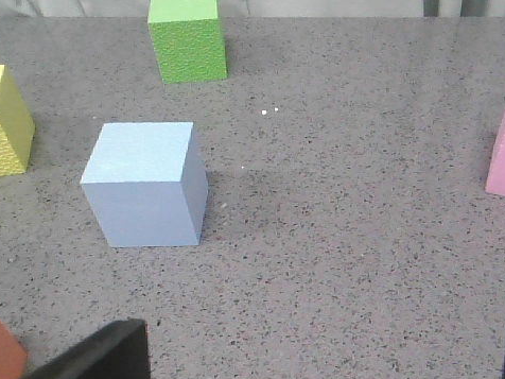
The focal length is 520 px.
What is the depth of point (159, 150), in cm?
33.7
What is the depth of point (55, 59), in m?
0.532
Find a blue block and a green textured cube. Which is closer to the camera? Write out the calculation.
Blue block: pixel (143, 182), depth: about 31.8 cm
Green textured cube: pixel (186, 26), depth: about 46.2 cm
Compare the depths: 31.8 < 46.2
Closer to the camera: blue block
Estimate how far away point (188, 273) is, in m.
0.347
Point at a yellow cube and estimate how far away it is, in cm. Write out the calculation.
Location: (9, 123)
Endpoints: (9, 73), (9, 173)
Size in pixels = 173 - 73 = 100 px
Actual size: about 7.9 cm
Distance from the camera = focal length * actual size / size in pixels = 520 * 7.9 / 100 = 41.1 cm
